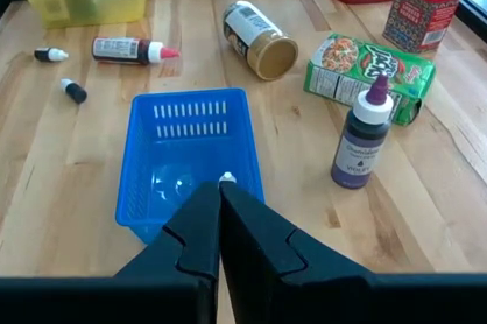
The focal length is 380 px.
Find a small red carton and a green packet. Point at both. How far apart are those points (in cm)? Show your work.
Small red carton: pixel (425, 2), depth ≈ 45.0 cm
Green packet: pixel (347, 62), depth ≈ 42.3 cm
Offset across the image ≈ 13.2 cm
Depth offset = 45.0 - 42.3 = 2.7 cm
Total distance = sqrt(offset across the image^2 + depth offset^2) = sqrt(13.2^2 + 2.7^2) = 13.5 cm
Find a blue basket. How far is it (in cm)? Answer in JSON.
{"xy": [189, 134], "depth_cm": 41.0}
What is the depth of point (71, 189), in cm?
38.1
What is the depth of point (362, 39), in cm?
52.8
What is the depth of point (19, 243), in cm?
34.2
